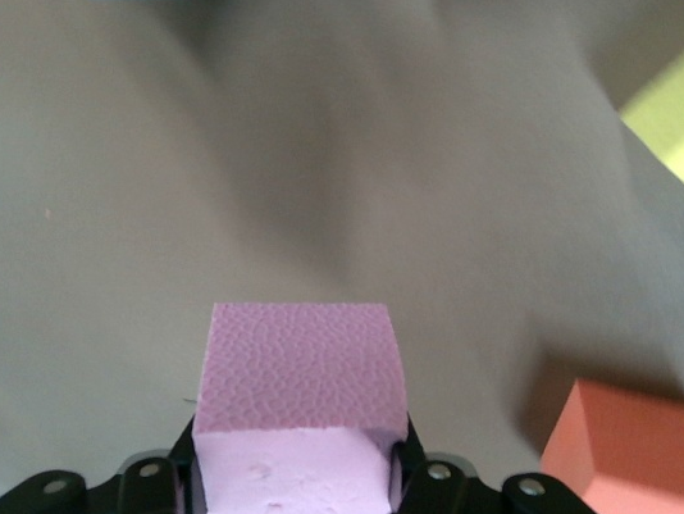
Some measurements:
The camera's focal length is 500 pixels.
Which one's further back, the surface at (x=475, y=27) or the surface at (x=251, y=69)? the surface at (x=251, y=69)
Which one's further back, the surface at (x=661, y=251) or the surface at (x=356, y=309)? the surface at (x=661, y=251)
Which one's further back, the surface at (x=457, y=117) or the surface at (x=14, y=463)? the surface at (x=14, y=463)
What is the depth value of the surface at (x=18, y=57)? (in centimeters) approximately 25.2 cm
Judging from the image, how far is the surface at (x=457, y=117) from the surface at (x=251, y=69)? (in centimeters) approximately 9.4 cm
